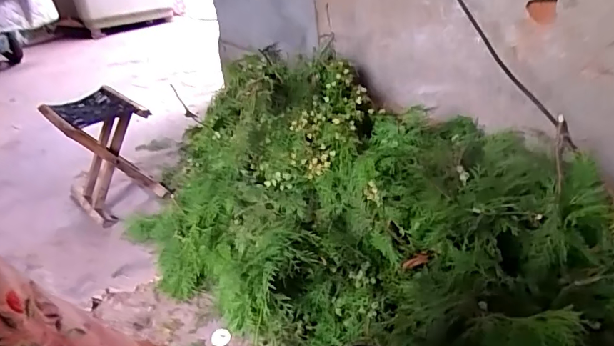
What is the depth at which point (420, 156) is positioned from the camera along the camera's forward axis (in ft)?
3.192

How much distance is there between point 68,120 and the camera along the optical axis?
136.5 centimetres

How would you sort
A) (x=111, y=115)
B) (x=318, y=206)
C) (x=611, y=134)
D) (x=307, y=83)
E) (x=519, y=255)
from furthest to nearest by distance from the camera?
(x=111, y=115) > (x=307, y=83) > (x=318, y=206) > (x=611, y=134) > (x=519, y=255)

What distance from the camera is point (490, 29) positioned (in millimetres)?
1035

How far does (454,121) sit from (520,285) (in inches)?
18.24

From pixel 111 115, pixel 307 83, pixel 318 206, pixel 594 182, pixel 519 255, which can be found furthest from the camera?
pixel 111 115

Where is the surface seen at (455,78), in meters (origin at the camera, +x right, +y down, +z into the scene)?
(0.380, -0.240, 1.165)

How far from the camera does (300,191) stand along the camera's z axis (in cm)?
113.0

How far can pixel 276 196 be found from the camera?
117.7cm

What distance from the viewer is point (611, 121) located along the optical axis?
0.909 meters

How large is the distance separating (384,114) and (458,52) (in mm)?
235

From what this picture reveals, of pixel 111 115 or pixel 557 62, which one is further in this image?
pixel 111 115

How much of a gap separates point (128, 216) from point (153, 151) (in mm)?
371

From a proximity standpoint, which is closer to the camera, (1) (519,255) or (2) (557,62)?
(1) (519,255)

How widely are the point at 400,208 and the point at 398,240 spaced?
85 mm

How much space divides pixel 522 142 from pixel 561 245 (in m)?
0.315

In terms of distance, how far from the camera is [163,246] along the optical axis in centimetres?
148.1

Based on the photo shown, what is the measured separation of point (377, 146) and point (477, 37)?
1.127ft

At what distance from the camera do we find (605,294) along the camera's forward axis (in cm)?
72.2

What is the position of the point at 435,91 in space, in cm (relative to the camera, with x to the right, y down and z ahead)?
(34.0, -21.5, 120.9)

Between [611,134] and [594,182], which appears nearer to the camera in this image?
[594,182]

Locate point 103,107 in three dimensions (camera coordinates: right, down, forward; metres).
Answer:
(-0.633, -0.203, 1.416)

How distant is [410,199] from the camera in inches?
36.11
